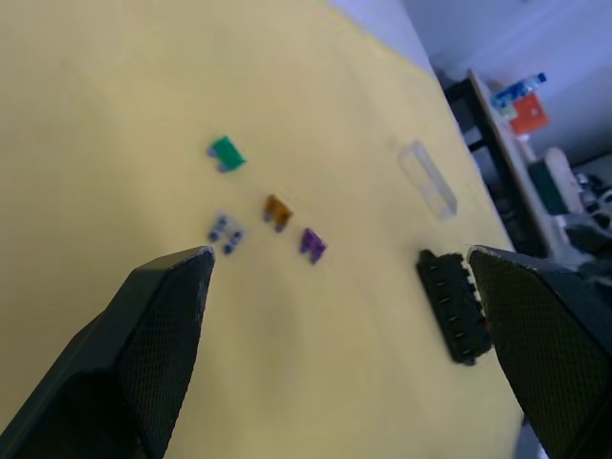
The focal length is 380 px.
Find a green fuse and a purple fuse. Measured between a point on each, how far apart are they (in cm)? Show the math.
Green fuse: at (224, 150), depth: about 20.9 cm
Purple fuse: at (313, 244), depth: about 23.7 cm
Difference across the image: about 7.3 cm
Depth difference = 23.7 - 20.9 = 2.8 cm
Straight-line distance = sqrt(difference across the image^2 + depth difference^2) = sqrt(7.3^2 + 2.8^2) = 7.8 cm
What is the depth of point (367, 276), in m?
0.275
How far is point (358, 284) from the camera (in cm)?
26.3
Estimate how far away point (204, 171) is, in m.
0.197
